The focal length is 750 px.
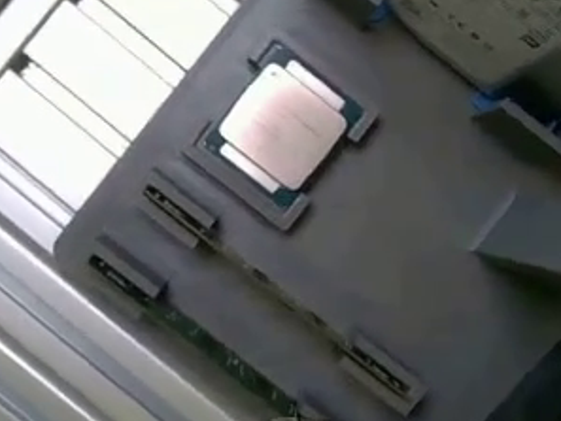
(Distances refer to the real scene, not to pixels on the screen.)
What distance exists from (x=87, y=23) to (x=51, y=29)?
16mm

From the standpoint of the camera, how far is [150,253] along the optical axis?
31.9cm

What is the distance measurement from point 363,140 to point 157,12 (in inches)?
4.17

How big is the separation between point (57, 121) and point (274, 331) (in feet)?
0.435

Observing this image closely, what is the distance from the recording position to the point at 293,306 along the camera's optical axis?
0.319 meters

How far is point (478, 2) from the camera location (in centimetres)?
25.3

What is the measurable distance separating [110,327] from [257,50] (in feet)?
0.448

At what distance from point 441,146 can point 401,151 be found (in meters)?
0.017

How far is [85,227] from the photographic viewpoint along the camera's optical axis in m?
0.319

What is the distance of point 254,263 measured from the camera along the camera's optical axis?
0.321 m

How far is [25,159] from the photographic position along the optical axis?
1.064 ft

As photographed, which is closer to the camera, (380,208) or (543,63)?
(543,63)

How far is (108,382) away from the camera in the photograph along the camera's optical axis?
0.327m

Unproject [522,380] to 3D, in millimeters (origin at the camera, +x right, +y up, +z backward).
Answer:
(96, -68, -301)

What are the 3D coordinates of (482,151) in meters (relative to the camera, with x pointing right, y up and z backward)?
(0.086, 0.025, -0.324)

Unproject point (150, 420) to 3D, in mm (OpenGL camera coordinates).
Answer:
(-58, -94, -328)

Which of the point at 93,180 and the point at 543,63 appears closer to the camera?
the point at 543,63

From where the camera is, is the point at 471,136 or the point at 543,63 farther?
the point at 471,136

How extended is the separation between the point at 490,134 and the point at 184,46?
5.42 inches

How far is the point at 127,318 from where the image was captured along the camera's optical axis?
326mm

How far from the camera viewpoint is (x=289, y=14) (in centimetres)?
32.1
